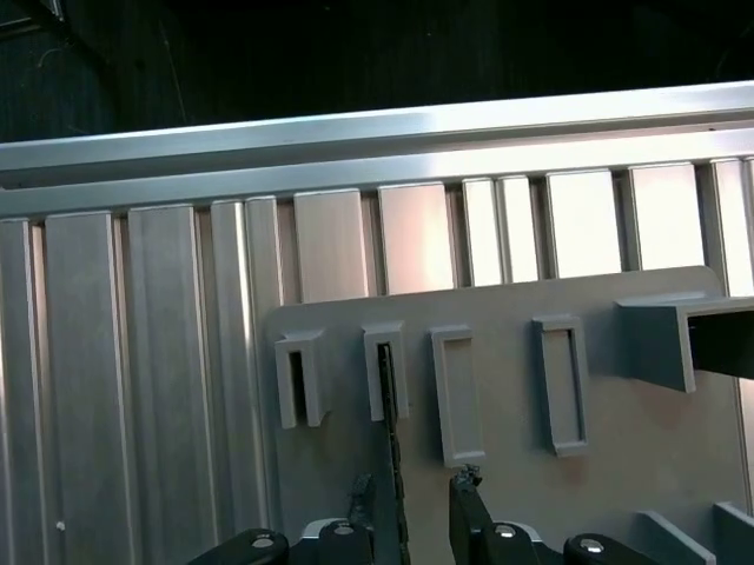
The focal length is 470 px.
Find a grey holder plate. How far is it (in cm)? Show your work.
Position in the image: (522, 383)
Endpoints: (277, 432), (739, 405)
Span in pixels = sqrt((739 - 277)^2 + (432 - 405)^2) = 463 px
True span ≈ 21.4 cm
Distance from the camera = focal length * true span / span in pixels = 470 * 21.4 / 463 = 21.7 cm
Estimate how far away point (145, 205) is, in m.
0.218
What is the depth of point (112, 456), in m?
0.214
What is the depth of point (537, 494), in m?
0.210
